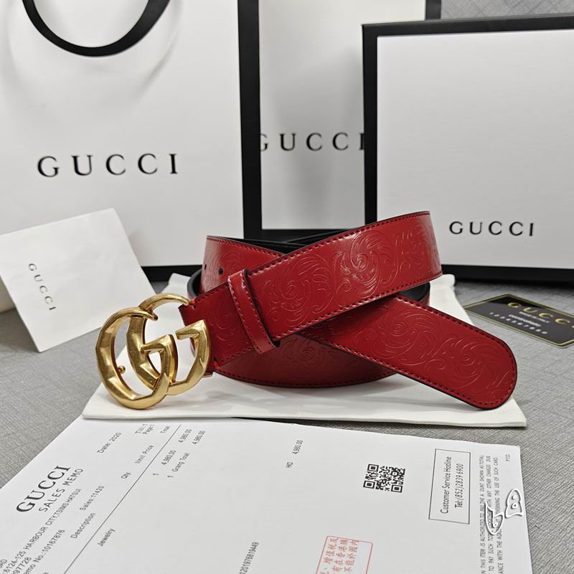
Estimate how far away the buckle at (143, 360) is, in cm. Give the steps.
Opposite edges: (99, 375), (206, 326)
Real size ≈ 6.3 cm
Size in pixels = √((206 − 99)² + (375 − 326)²) = 118 px
Focal length ≈ 730 px
Depth = focal length × real size ÷ size in pixels = 730 × 6.3 ÷ 118 = 39.0 cm
